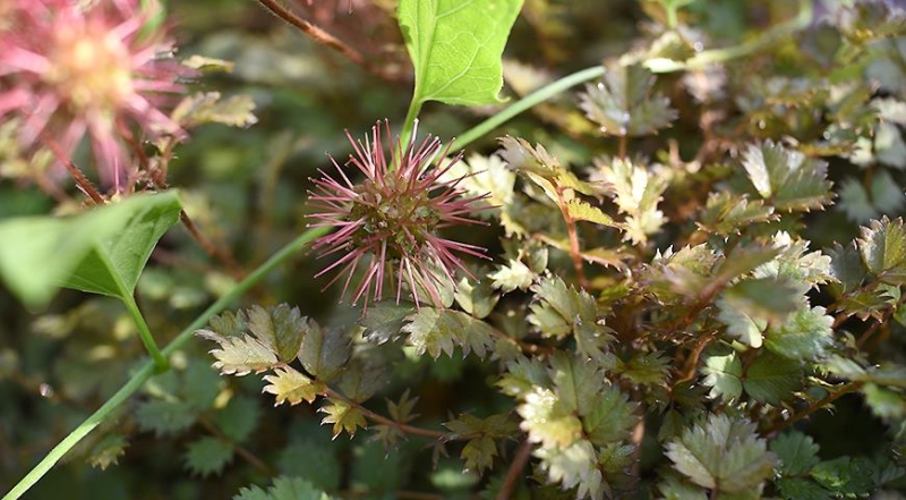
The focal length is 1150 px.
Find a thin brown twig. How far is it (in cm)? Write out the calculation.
Location: (389, 421)
Endpoints: (323, 393), (462, 438)
Size in the image = √((462 − 323)² + (438 − 393)²) = 146 px
Actual size ≈ 2.2 cm
Depth = focal length × actual size ÷ size in the image = 1150 × 2.2 ÷ 146 = 17.3 cm
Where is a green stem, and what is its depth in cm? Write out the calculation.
Location: (526, 104)
Endpoints: (451, 147), (600, 66)
Size in the image = √((600 − 451)² + (147 − 66)²) = 170 px
Actual size ≈ 2.9 cm
Depth = focal length × actual size ÷ size in the image = 1150 × 2.9 ÷ 170 = 19.6 cm
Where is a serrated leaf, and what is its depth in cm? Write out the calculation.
Location: (723, 455)
Endpoints: (667, 446), (775, 463)
Size in the image = √((775 − 667)² + (463 − 446)²) = 109 px
Actual size ≈ 1.5 cm
Depth = focal length × actual size ÷ size in the image = 1150 × 1.5 ÷ 109 = 15.8 cm
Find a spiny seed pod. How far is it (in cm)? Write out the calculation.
Location: (393, 218)
Endpoints: (373, 127), (420, 302)
Size in the image = √((420 − 373)² + (302 − 127)²) = 181 px
Actual size ≈ 2.7 cm
Depth = focal length × actual size ÷ size in the image = 1150 × 2.7 ÷ 181 = 17.2 cm
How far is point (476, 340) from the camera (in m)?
0.173
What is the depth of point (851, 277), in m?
0.177
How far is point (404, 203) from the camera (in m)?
0.171
